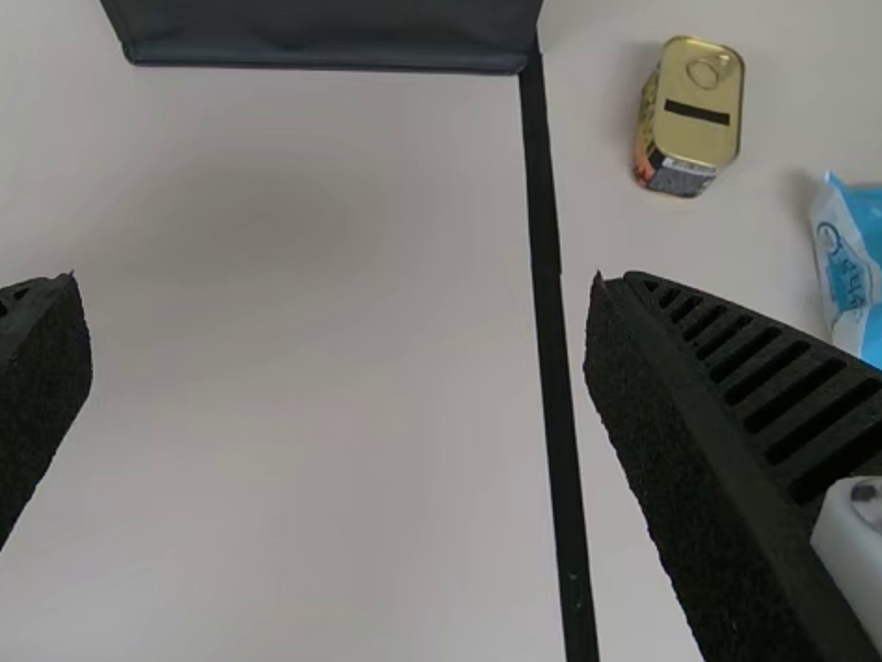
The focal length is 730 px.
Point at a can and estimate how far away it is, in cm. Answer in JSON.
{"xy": [693, 99], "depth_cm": 47.5}
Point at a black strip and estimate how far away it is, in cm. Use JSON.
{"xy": [568, 462], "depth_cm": 42.4}
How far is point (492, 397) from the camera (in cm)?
43.9
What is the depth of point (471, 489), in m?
0.416
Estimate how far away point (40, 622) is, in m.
0.384
